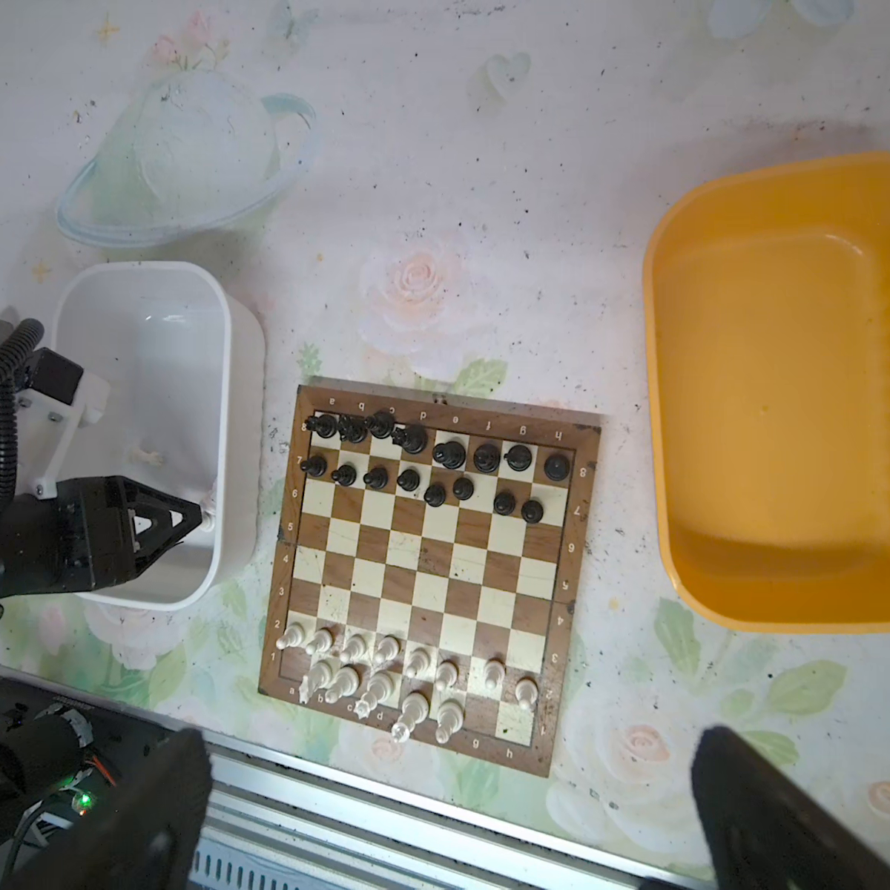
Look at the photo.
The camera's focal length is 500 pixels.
If the two vertical halves of the frame changed places, would the yellow plastic tray seen at column 809, row 267 be found to the right of the centre line?
[A] no
[B] yes
A
To hide the yellow plastic tray seen at column 809, row 267, which half of the photo should you cover, the right or left?
[A] right
[B] left
A
